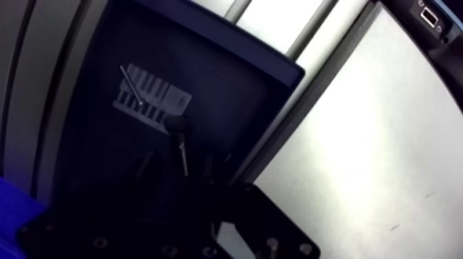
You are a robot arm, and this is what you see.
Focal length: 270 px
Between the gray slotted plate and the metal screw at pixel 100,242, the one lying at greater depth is the gray slotted plate.
